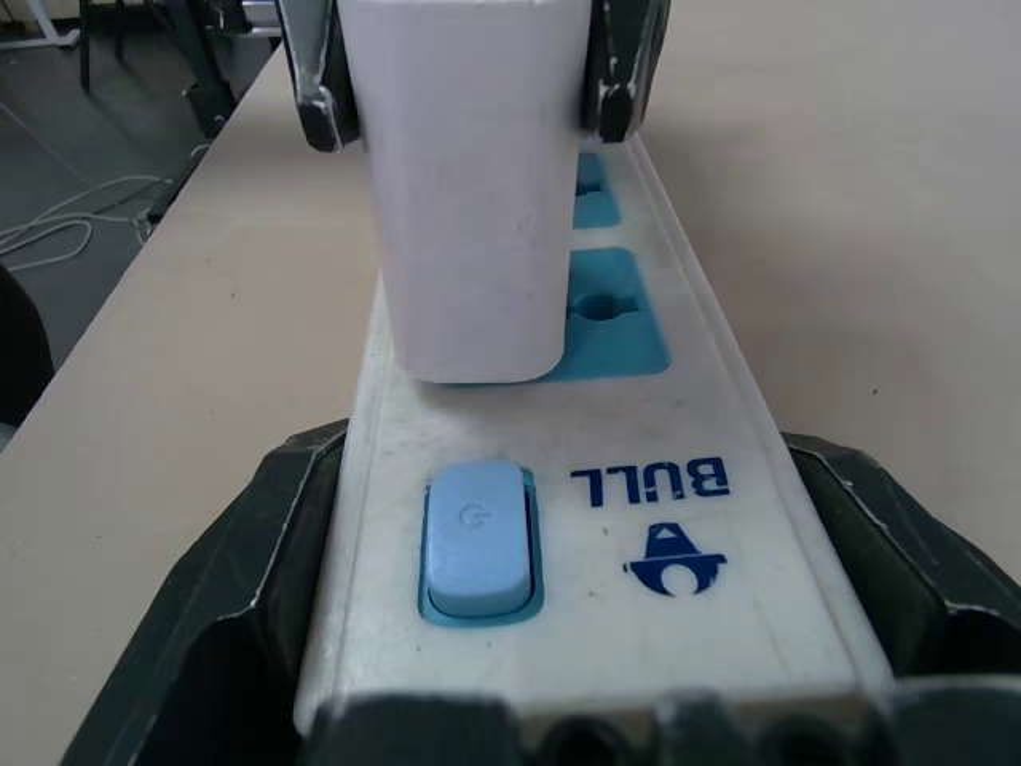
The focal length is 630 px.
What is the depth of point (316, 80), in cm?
7.0
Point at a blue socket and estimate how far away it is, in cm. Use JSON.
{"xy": [614, 327], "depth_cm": 9.4}
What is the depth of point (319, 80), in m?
0.069
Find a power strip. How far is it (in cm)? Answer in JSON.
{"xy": [702, 525], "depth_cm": 6.9}
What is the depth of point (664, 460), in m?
0.076
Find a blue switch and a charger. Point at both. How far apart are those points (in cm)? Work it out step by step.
Blue switch: pixel (474, 540), depth ≈ 6.8 cm
Charger: pixel (465, 190), depth ≈ 7.0 cm
Offset across the image ≈ 3.8 cm
Depth offset = 7.0 - 6.8 = 0.2 cm
Straight-line distance = sqrt(offset across the image^2 + depth offset^2) = sqrt(3.8^2 + 0.2^2) = 3.8 cm
